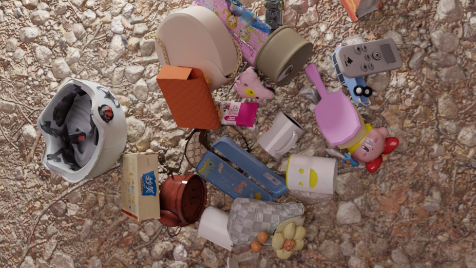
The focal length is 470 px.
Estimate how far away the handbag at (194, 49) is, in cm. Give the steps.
Endpoints: (158, 25), (237, 67)
Physical size ≈ 21.6 cm
Size in the image = √((237 - 158)² + (67 - 25)²) = 89 px
Distance from the camera = focal length · physical size / size in the image = 470 · 21.6 / 89 = 114.1 cm
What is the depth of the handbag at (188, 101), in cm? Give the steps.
Endpoints: (174, 65), (203, 129)
Physical size ≈ 16.3 cm
Size in the image = √((203 - 174)² + (129 - 65)²) = 70 px
Distance from the camera = focal length · physical size / size in the image = 470 · 16.3 / 70 = 109.4 cm
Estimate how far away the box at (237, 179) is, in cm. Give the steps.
Endpoints: (205, 152), (272, 200)
Physical size ≈ 19.4 cm
Size in the image = √((272 - 205)² + (200 - 152)²) = 82 px
Distance from the camera = focal length · physical size / size in the image = 470 · 19.4 / 82 = 111.2 cm
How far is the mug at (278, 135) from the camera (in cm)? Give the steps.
Endpoints: (293, 119), (267, 152)
Physical size ≈ 9.8 cm
Size in the image = √((293 - 267)² + (152 - 119)²) = 42 px
Distance from the camera = focal length · physical size / size in the image = 470 · 9.8 / 42 = 109.7 cm
